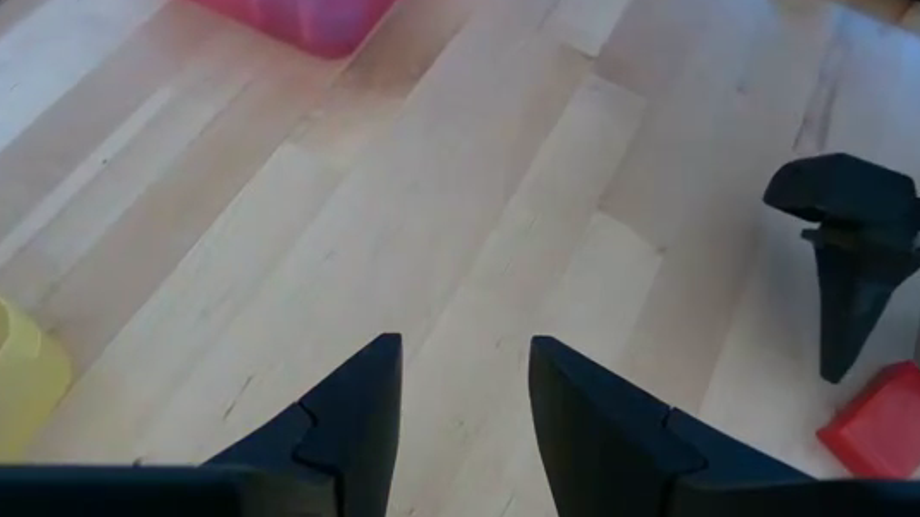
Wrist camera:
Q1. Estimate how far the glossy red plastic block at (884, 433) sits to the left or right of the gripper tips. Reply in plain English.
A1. It's 22.2 cm right.

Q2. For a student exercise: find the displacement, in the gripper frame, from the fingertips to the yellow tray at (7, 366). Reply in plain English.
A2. It's 17.6 cm left, 6.2 cm down and 10.0 cm forward.

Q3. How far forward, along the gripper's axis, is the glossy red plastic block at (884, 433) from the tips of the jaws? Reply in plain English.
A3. 13.0 cm from the fingertips.

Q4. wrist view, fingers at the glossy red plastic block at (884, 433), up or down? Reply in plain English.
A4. Down from the camera's view.

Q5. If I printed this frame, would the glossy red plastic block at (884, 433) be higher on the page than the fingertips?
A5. No.

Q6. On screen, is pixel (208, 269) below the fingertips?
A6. No.

